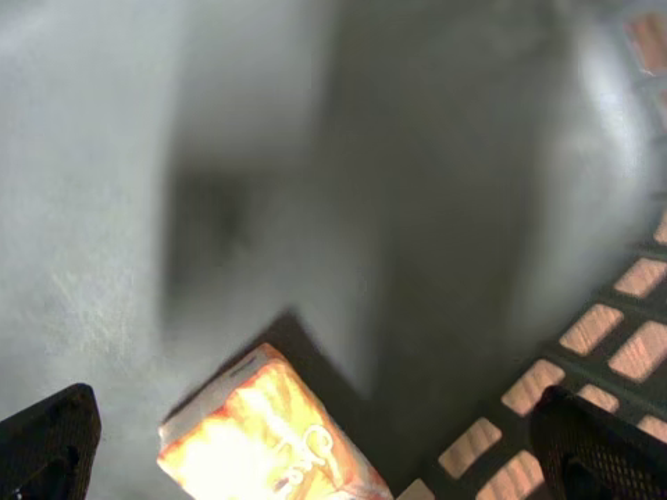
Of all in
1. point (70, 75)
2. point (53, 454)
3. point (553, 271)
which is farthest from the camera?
point (553, 271)

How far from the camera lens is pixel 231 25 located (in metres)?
0.161

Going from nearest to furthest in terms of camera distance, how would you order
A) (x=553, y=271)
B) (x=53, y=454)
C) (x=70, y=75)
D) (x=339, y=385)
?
(x=53, y=454) < (x=70, y=75) < (x=339, y=385) < (x=553, y=271)

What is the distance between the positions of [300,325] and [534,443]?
0.100 meters

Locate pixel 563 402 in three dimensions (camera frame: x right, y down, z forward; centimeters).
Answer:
(4.3, 2.9, 8.7)

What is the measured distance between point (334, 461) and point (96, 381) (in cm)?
8.9

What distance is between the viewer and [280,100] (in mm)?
169

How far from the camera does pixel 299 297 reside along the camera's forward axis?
0.587 feet

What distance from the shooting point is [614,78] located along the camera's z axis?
0.678ft

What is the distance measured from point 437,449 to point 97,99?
18.9 cm

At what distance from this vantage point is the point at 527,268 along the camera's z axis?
0.210 meters

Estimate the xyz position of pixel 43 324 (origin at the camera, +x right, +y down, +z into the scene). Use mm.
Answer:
(-101, 26, 151)

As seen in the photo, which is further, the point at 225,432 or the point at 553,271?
the point at 553,271

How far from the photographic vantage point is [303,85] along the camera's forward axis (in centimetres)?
17.1

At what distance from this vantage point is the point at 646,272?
0.202m

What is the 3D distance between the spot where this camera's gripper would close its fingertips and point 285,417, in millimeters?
64

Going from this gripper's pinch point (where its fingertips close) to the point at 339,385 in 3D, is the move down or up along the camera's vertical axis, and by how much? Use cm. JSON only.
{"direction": "down", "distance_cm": 2.2}

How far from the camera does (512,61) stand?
197 millimetres

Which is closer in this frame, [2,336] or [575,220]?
[2,336]

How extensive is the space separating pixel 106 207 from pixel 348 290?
9.6cm

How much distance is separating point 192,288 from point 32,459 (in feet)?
0.316

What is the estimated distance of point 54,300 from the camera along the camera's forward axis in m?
0.152

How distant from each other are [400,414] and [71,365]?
132mm

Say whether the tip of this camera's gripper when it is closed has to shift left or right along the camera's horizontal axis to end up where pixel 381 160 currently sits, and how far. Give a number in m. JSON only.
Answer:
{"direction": "right", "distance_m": 0.024}

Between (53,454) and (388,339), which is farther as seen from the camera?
(388,339)

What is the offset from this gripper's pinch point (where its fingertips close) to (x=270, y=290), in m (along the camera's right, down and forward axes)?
(-0.020, -0.018, 0.080)

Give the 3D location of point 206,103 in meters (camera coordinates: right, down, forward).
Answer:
(-0.046, -0.053, 0.161)
